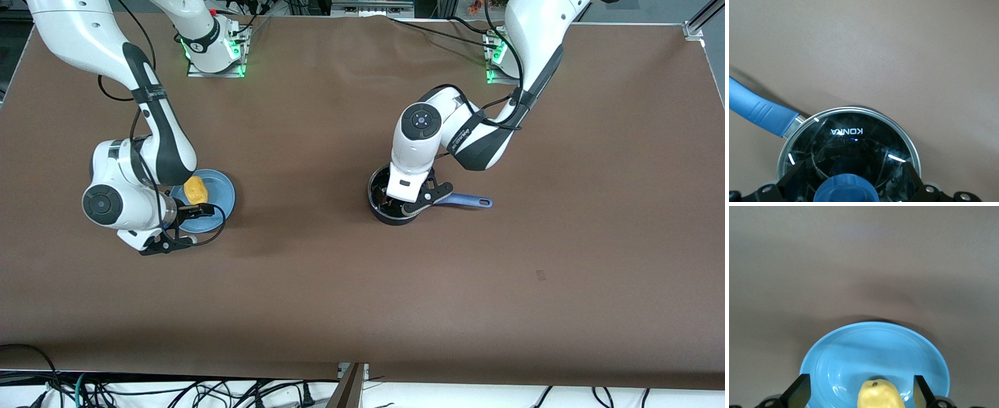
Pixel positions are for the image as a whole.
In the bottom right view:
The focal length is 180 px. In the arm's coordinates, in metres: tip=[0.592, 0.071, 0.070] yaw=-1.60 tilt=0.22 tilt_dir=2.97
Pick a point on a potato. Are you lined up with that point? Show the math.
Potato: pixel (881, 404)
Going straight down, the gripper lands at: (867, 344)
Error right in the image ≈ 0.017 m
Error up in the image ≈ -0.061 m
Image right, in the arm's axes = (cos(yaw), sin(yaw)) = (cos(-1.60), sin(-1.60)) = (-0.029, -1.000)
Image up, in the arm's axes = (-sin(yaw), cos(yaw)) = (1.000, -0.029)
Move = error right * image right + error up * image up = 0.017 * (-0.029, -1.000) + (-0.061) * (1.000, -0.029) = (-0.061, -0.015) m
Target = tip + move = (0.592, 0.071) + (-0.061, -0.015) = (0.531, 0.056) m
Distance to move = sqrt((-0.061)^2 + (-0.015)^2) = 0.063 m
Lined up (within 0.02 m)? 0.063 >= 0.02, so no
